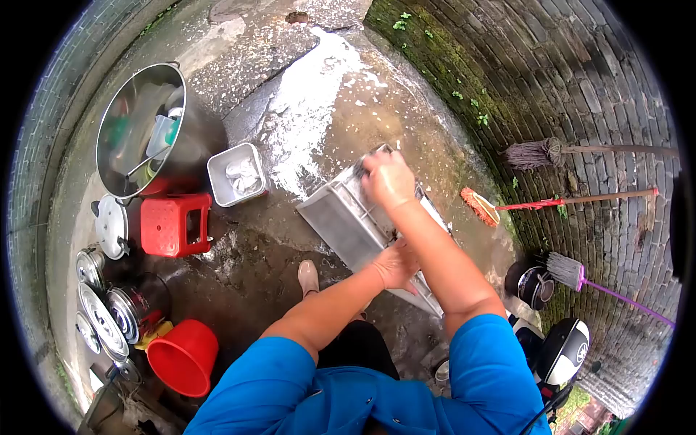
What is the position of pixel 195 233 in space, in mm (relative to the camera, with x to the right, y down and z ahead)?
(-889, 37, 1065)

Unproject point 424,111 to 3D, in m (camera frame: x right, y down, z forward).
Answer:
(0.438, -0.678, 1.124)

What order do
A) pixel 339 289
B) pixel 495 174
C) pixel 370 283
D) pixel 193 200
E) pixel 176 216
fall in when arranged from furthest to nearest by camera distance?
pixel 495 174
pixel 193 200
pixel 176 216
pixel 370 283
pixel 339 289

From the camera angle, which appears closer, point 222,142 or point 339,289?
point 339,289

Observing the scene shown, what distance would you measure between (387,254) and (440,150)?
1002 millimetres

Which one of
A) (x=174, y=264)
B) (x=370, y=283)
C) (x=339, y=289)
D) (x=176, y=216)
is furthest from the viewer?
(x=174, y=264)

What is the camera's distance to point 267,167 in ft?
3.37

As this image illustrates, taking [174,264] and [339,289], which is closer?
[339,289]

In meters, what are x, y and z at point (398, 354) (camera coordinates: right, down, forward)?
(0.320, 0.830, 1.267)

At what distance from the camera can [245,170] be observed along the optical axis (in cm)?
86.8

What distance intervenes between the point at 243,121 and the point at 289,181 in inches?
16.33

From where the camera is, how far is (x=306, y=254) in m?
1.11

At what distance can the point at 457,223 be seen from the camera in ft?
4.12

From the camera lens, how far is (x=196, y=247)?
878 mm

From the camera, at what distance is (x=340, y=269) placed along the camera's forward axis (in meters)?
1.15

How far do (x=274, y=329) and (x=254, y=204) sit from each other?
0.86 metres

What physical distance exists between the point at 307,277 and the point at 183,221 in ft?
2.12

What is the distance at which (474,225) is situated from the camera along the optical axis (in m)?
1.29

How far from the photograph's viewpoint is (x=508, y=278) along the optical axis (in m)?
1.41

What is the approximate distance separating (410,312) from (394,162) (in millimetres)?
1123

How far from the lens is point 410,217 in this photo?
35.7cm

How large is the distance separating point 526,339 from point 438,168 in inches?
47.71
